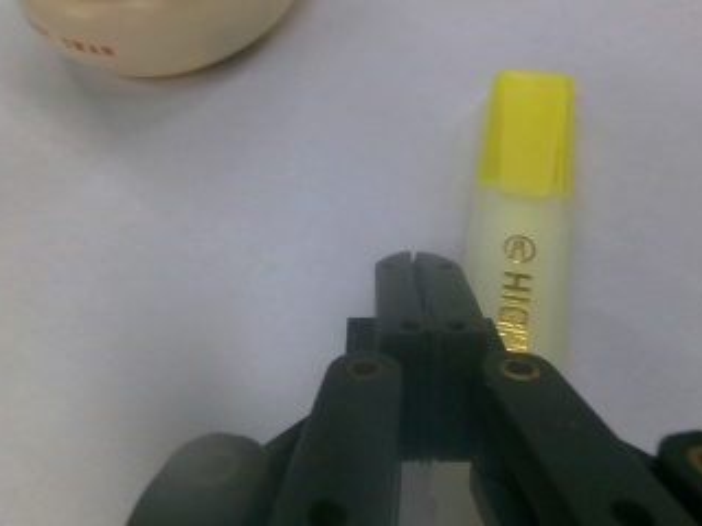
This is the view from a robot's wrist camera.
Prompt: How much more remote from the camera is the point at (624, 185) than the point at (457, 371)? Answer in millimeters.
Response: 53 millimeters

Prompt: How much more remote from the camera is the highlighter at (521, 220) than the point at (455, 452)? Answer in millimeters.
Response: 42 millimeters

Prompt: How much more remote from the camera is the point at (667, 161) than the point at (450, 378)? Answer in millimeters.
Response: 54 millimeters

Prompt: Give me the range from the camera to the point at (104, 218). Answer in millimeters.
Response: 148 millimeters

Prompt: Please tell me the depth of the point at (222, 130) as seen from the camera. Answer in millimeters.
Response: 155 millimeters

